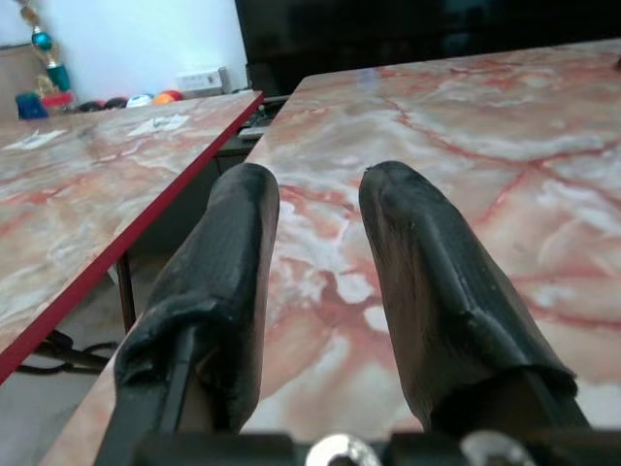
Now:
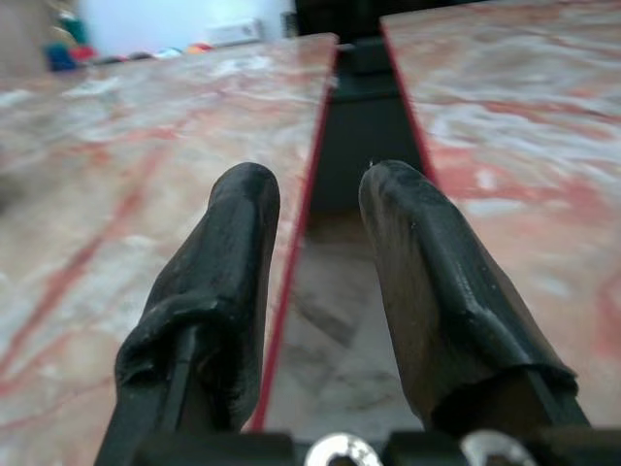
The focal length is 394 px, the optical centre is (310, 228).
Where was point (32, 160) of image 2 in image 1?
out of view
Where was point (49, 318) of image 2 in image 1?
out of view
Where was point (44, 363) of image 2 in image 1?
out of view
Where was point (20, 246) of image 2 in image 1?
out of view
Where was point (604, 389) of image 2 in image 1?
[83, 454]
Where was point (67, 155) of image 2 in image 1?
out of view
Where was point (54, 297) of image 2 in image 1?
out of view
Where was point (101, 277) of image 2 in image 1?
out of view
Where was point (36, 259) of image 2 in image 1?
out of view
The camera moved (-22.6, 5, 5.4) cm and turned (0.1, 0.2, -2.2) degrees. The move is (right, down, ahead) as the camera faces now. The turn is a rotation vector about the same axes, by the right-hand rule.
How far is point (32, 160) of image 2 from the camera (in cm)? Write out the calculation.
In image 1: out of view, so can't triangulate
Depth by eye ≈ 46.2 cm
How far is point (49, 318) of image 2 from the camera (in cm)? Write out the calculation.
In image 1: out of view, so can't triangulate
Depth by eye ≈ 22.3 cm
